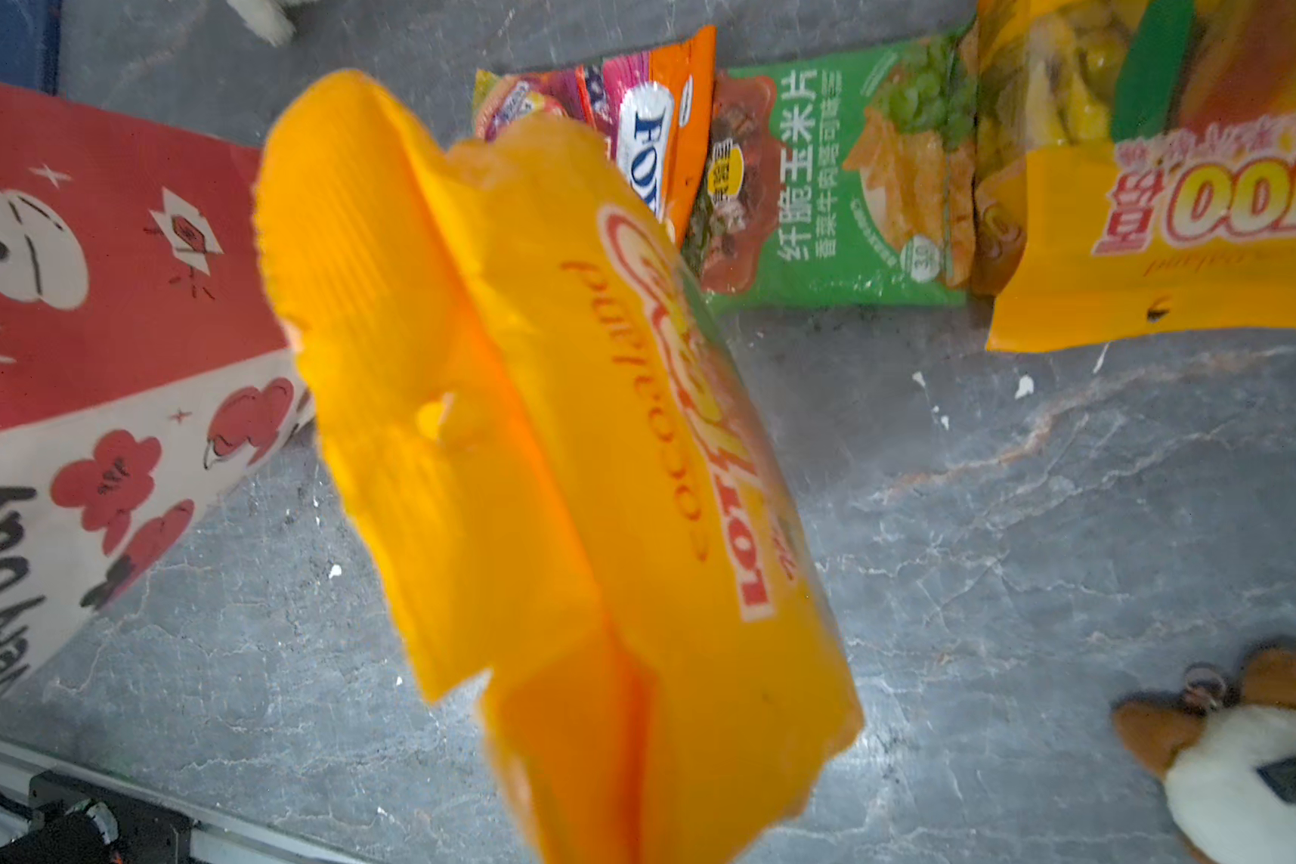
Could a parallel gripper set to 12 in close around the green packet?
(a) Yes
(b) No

(a) Yes

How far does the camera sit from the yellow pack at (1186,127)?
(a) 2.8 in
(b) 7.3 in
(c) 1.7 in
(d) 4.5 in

(b) 7.3 in

